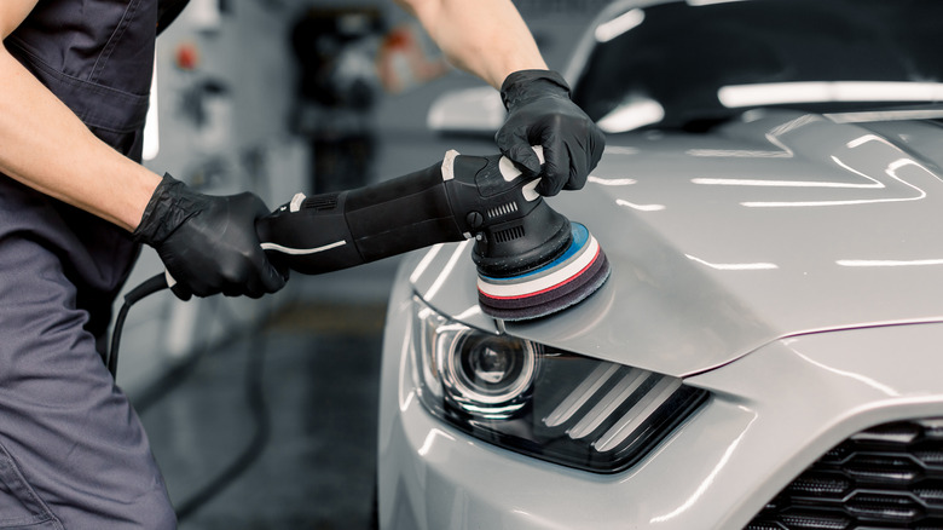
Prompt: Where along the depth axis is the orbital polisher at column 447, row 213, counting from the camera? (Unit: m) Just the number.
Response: 1.543

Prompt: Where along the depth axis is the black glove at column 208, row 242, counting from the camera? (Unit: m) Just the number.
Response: 1.568

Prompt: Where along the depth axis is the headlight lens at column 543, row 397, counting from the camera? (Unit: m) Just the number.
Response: 1.626

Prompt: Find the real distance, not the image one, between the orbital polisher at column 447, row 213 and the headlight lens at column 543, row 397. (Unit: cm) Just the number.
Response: 28.2

